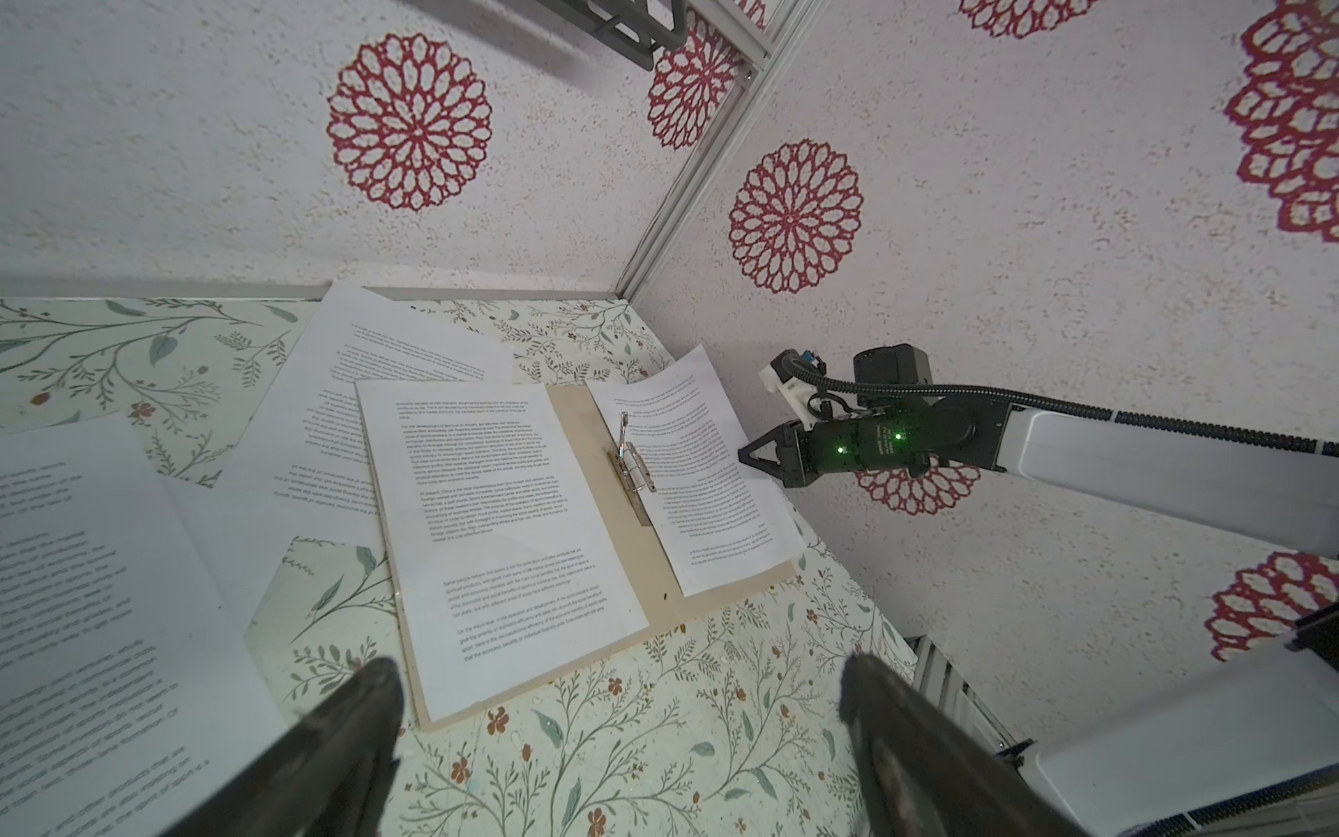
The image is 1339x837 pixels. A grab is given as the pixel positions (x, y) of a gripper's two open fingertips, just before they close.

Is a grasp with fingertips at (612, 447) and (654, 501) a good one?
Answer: Yes

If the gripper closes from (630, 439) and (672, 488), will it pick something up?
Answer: No

